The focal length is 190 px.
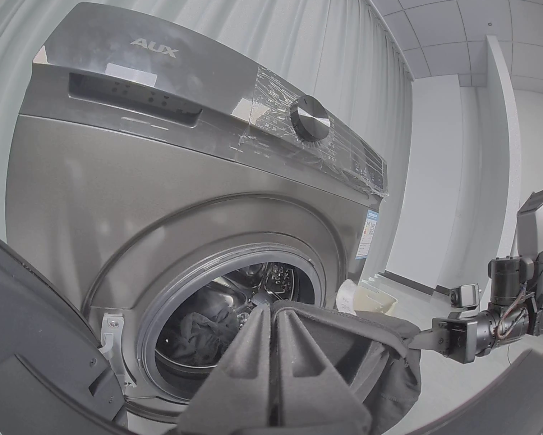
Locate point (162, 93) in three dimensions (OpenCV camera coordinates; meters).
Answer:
(-0.092, -0.103, 0.124)

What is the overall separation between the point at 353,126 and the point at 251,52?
2.727ft

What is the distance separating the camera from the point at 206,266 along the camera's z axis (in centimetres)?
19.8

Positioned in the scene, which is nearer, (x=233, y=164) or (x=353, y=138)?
(x=233, y=164)

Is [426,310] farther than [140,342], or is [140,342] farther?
[426,310]

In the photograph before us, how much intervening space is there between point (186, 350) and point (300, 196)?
401 millimetres

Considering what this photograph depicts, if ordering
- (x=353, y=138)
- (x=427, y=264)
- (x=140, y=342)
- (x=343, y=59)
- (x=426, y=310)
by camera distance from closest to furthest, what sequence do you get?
(x=140, y=342)
(x=353, y=138)
(x=343, y=59)
(x=426, y=310)
(x=427, y=264)

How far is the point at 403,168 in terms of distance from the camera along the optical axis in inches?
72.28

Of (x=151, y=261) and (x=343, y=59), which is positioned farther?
(x=343, y=59)

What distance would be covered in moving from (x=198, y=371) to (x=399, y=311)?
5.621 feet

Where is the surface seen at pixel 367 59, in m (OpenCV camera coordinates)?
(0.788, -1.275, 1.115)

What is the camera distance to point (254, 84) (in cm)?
17.5

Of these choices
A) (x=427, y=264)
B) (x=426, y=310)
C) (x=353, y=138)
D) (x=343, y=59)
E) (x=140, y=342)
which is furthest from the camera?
(x=427, y=264)

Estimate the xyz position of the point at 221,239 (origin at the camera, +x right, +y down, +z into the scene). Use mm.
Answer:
(-57, 25, 210)

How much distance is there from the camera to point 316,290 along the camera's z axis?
0.33m

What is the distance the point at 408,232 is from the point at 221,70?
8.071ft

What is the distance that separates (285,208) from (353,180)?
0.15 metres

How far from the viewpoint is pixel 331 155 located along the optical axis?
0.852 feet

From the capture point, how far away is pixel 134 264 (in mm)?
156

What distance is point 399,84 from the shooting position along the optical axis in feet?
5.04

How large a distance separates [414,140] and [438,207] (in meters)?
0.86

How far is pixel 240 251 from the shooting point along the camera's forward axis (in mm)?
221

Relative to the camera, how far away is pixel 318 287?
1.099ft
